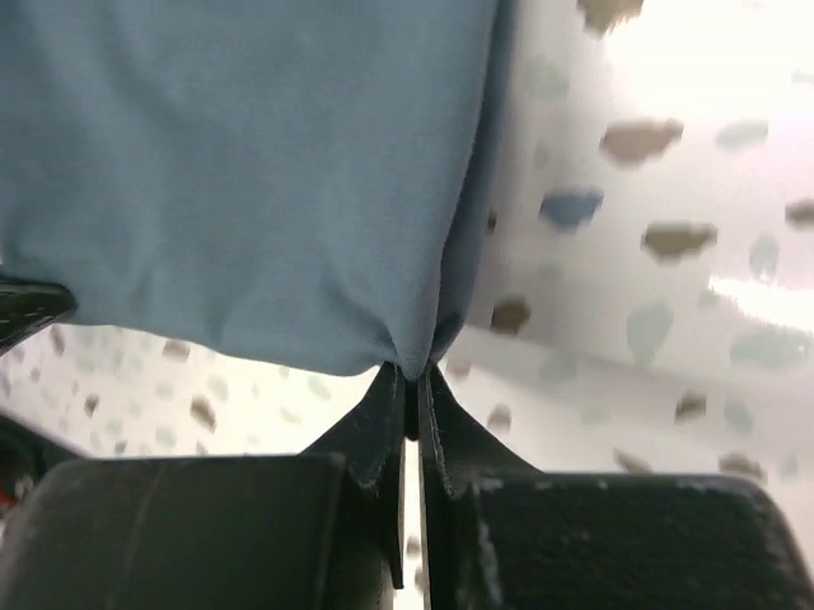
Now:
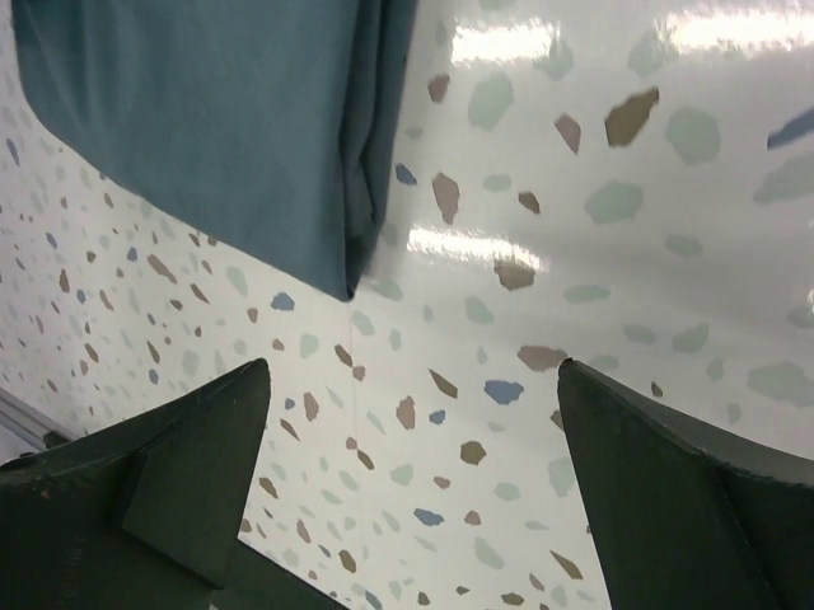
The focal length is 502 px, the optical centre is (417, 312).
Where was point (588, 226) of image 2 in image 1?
out of view
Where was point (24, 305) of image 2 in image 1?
out of view
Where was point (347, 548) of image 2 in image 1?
hidden
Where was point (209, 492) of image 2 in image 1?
on the gripper
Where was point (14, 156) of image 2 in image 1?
out of view
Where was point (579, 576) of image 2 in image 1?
hidden
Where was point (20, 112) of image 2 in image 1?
out of view
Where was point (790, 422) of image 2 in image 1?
out of view
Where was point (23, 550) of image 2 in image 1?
on the gripper
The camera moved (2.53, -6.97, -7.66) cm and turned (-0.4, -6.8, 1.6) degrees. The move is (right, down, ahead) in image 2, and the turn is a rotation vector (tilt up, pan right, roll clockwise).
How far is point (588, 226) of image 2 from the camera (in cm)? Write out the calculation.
Same point in image 1: out of view, so can't triangulate
Depth ≈ 18.0 cm
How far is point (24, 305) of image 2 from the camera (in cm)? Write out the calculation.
Same point in image 1: out of view, so can't triangulate
Depth ≈ 49.4 cm
